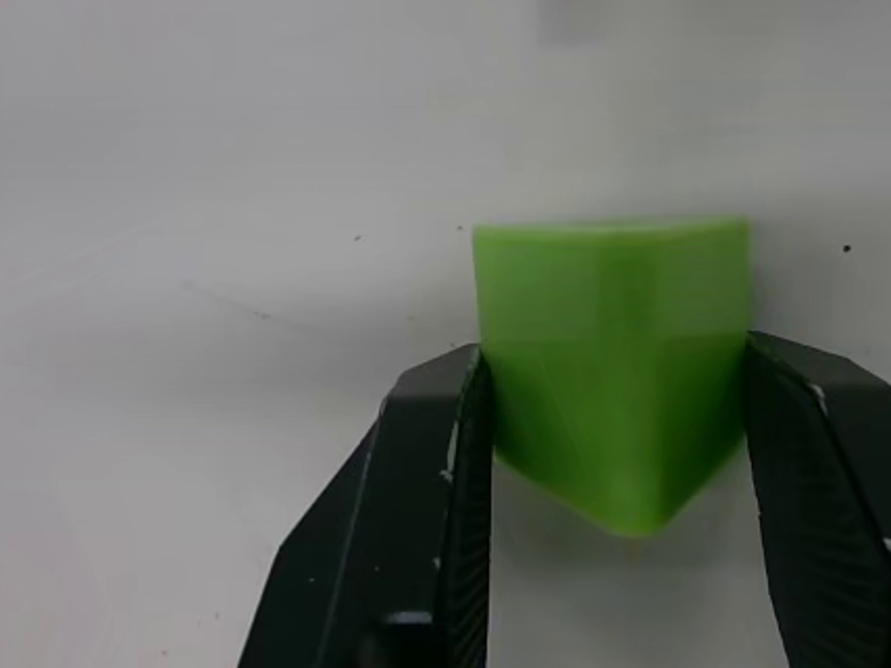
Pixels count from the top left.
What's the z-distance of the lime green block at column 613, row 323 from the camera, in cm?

The camera sees the lime green block at column 613, row 323 at a depth of 8.0 cm.

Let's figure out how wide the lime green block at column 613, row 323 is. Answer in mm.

The estimated width of the lime green block at column 613, row 323 is 27 mm.

